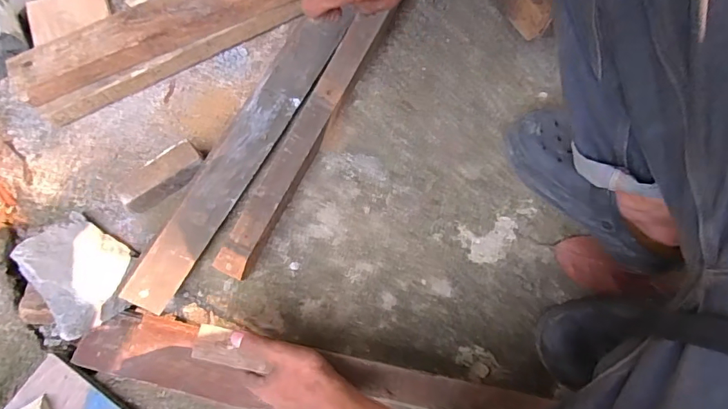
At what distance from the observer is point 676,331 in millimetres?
360

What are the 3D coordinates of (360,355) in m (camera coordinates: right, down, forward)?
(-0.005, 0.199, 0.600)

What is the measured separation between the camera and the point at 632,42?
0.387 meters

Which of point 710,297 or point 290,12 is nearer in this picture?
point 710,297

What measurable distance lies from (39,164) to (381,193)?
0.491 meters

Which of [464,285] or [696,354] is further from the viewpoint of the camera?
[464,285]

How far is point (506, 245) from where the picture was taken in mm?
640

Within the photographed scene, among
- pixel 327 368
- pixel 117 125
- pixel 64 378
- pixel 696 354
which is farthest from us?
pixel 117 125

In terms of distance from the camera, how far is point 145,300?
1.854 ft

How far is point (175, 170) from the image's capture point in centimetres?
59.7

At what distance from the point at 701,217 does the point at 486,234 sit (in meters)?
0.281

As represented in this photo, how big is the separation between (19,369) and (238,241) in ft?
1.150

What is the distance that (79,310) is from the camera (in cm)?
55.2

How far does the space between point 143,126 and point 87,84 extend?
8.8cm

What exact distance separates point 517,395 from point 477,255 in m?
0.186

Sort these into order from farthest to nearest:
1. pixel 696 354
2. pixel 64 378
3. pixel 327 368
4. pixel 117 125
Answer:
1. pixel 117 125
2. pixel 64 378
3. pixel 327 368
4. pixel 696 354

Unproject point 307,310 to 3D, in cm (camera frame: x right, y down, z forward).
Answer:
(-7.5, 14.2, 61.1)

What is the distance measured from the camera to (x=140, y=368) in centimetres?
58.3

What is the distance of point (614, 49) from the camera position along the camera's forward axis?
40.5cm

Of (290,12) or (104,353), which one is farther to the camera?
(290,12)

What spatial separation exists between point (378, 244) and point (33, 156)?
50.9 centimetres

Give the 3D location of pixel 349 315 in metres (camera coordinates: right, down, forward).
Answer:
(-0.019, 0.149, 0.613)

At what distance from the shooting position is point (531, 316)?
2.026 ft
